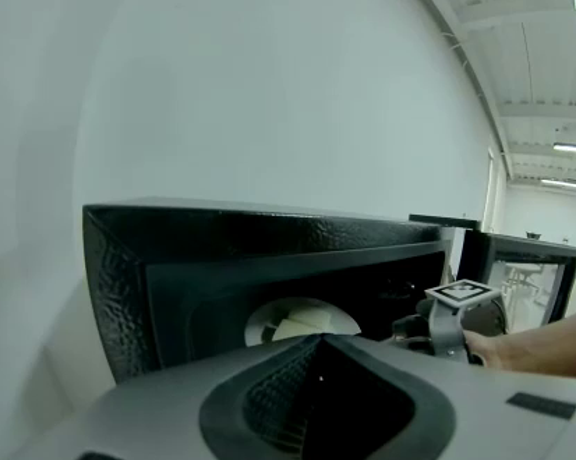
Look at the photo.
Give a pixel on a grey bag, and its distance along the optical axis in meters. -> Not in this picture
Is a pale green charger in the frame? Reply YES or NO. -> NO
Depth estimate for the open black box at pixel (155, 273), please. Use meters. -> 0.079
